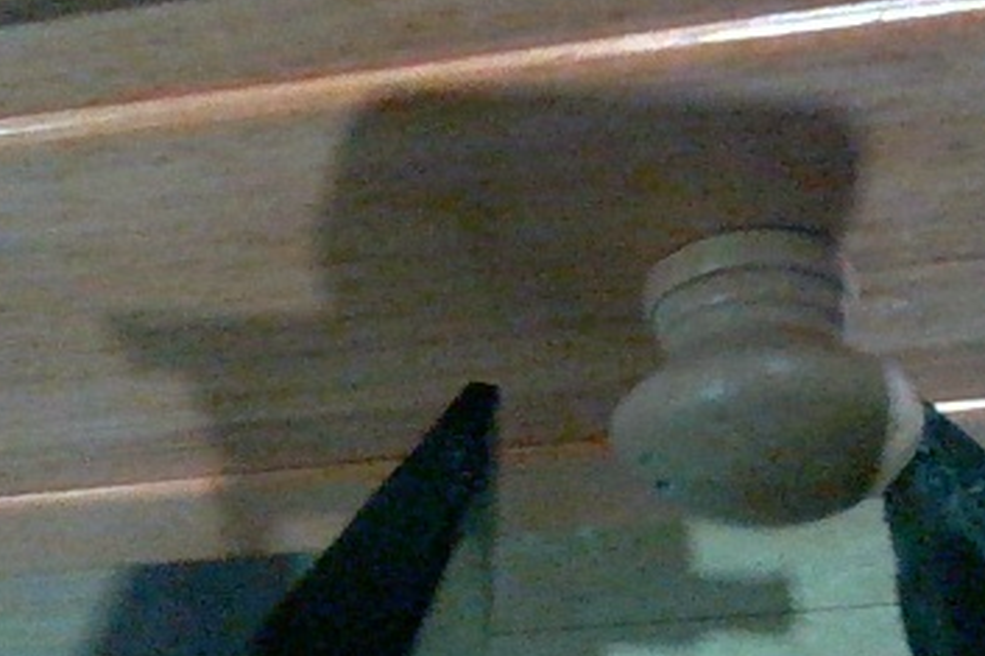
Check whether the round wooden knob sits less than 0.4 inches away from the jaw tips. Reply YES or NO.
NO
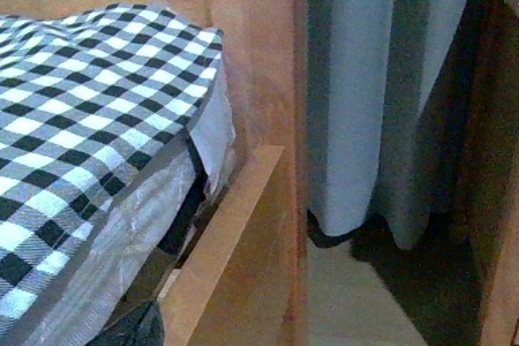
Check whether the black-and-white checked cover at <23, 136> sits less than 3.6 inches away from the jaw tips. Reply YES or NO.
NO
